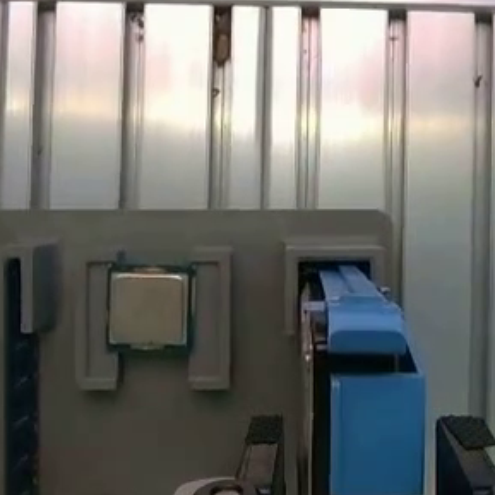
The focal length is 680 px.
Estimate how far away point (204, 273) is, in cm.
28.8
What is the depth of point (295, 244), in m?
0.282
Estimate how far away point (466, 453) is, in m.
0.134
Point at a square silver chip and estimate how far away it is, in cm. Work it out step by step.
Position in the image: (148, 300)
Edges: (110, 309), (189, 309)
Size in the image = 189 - 110 = 79 px
True size ≈ 3.3 cm
Distance = focal length × true size / size in the image = 680 × 3.3 / 79 = 28.4 cm
